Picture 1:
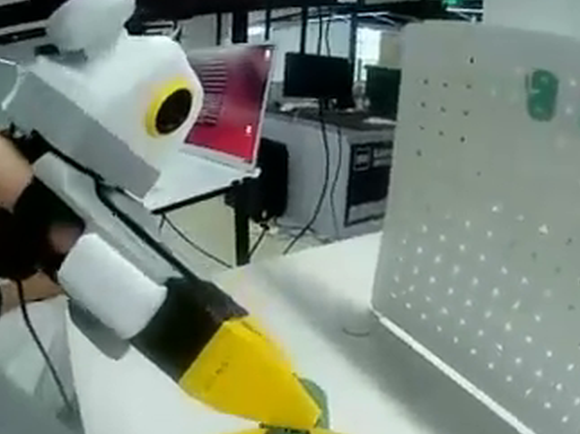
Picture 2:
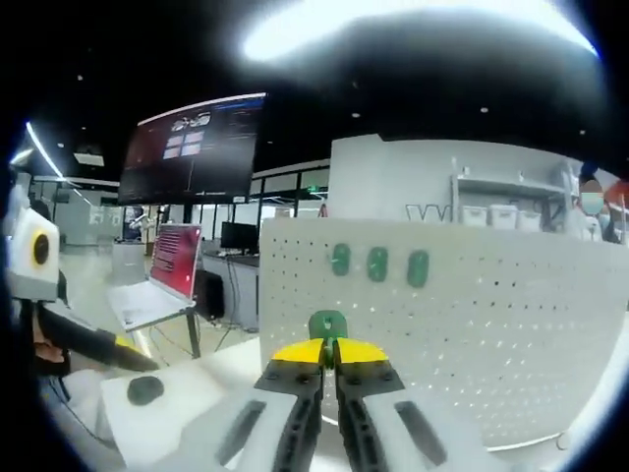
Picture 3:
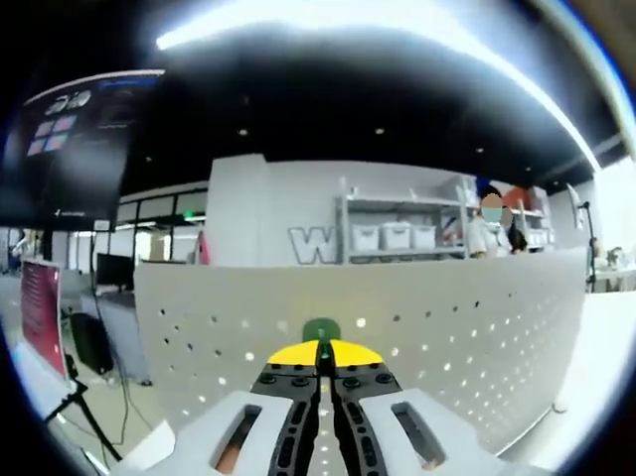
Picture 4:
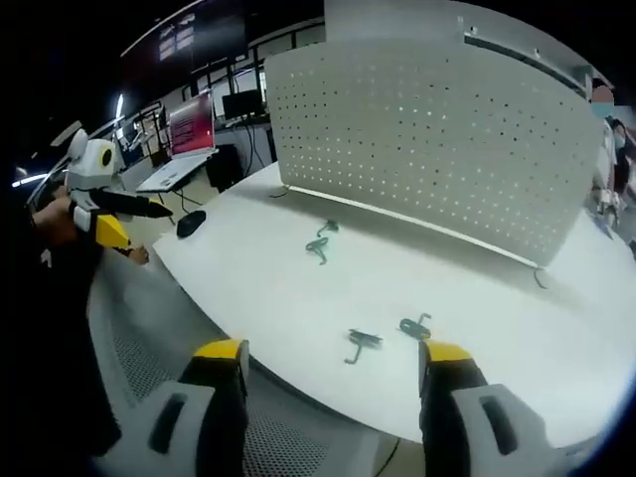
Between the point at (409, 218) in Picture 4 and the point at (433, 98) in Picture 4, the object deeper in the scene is the point at (409, 218) in Picture 4.
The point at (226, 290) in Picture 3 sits 13.1 centimetres from the camera.
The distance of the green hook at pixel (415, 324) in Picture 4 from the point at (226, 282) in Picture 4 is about 30.9 centimetres.
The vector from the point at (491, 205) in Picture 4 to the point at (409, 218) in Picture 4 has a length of 17.9 centimetres.
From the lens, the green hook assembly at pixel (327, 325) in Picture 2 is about 12.4 centimetres away.
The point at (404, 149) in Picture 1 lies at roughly 40.4 centimetres from the camera.
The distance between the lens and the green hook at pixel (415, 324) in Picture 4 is 24.7 centimetres.
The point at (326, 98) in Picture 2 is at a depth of 210.4 centimetres.
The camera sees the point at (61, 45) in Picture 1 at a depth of 12.1 centimetres.
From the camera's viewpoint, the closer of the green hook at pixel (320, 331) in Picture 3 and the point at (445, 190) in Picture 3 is the green hook at pixel (320, 331) in Picture 3.
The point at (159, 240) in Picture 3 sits 307.2 centimetres from the camera.
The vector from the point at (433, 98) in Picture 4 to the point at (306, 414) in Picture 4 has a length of 47.6 centimetres.
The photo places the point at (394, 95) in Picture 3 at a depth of 172.5 centimetres.
